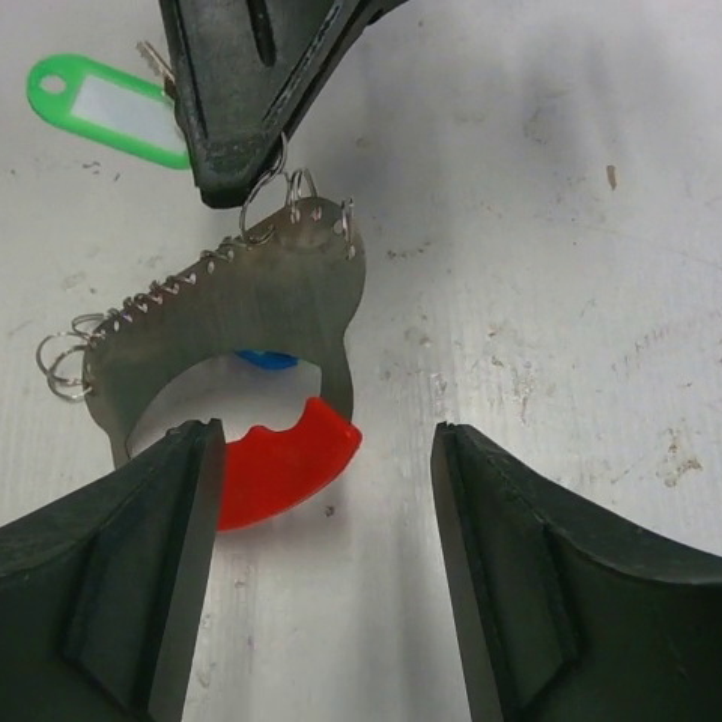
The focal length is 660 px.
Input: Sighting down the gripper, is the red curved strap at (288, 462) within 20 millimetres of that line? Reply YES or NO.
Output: NO
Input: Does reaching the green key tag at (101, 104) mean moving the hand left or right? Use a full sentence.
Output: In the photo, the green key tag at (101, 104) is found to the left of the gripper.
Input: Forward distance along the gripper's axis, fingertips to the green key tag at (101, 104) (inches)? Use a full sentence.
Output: Counting only the direction the gripper points, the green key tag at (101, 104) is ahead of the jaw tips by 2.9 inches.
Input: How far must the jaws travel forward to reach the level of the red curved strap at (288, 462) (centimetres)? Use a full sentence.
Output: Moving straight along its axis, the tool tip reaches the level of the red curved strap at (288, 462) after 1.6 centimetres.
